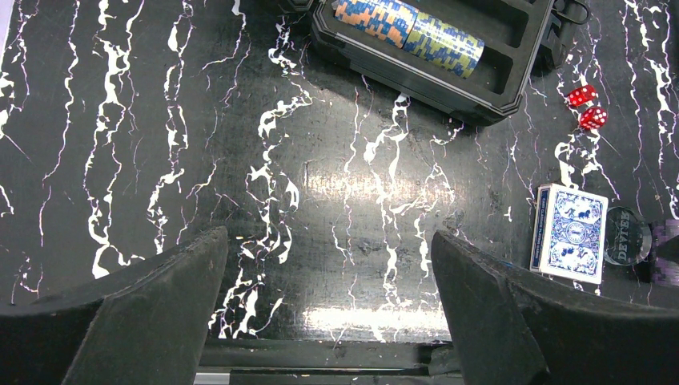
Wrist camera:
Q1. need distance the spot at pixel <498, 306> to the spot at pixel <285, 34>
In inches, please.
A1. Approx. 13.5 inches.

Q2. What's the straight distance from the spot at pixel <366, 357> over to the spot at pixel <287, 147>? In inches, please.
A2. Approx. 8.6 inches.

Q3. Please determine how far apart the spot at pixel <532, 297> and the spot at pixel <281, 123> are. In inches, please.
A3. Approx. 11.8 inches.

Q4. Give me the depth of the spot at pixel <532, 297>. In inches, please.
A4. Approx. 3.0 inches.

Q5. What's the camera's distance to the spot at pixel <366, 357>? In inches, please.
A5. Approx. 13.3 inches.

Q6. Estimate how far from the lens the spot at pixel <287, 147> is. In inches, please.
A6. Approx. 13.5 inches.

